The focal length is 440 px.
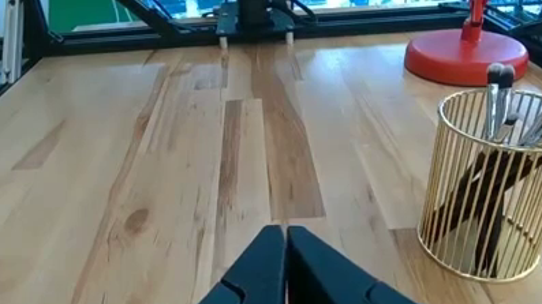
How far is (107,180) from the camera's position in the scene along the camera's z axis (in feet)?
1.32

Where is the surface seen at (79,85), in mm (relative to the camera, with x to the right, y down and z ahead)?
(-268, -94, 608)

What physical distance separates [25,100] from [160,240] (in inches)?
14.38

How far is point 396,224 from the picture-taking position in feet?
1.11

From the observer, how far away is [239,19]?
723 millimetres

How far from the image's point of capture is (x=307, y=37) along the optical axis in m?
0.74

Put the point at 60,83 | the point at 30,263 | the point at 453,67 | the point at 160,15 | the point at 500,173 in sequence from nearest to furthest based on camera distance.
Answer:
the point at 500,173 < the point at 30,263 < the point at 453,67 < the point at 60,83 < the point at 160,15

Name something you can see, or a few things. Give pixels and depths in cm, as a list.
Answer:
- cup (493,187): 26.8 cm

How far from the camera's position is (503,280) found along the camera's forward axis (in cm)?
29.0

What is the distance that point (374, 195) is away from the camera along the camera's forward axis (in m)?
0.37

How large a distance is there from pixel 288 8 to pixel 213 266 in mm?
537

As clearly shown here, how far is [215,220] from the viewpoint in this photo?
35.0cm

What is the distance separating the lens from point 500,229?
0.915 feet

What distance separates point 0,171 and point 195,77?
0.28m

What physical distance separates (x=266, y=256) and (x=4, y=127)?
527 millimetres

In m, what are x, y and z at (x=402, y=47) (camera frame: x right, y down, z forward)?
(0.195, -0.157, 0.677)

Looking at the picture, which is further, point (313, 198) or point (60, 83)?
point (60, 83)

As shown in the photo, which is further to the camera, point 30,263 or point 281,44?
point 281,44
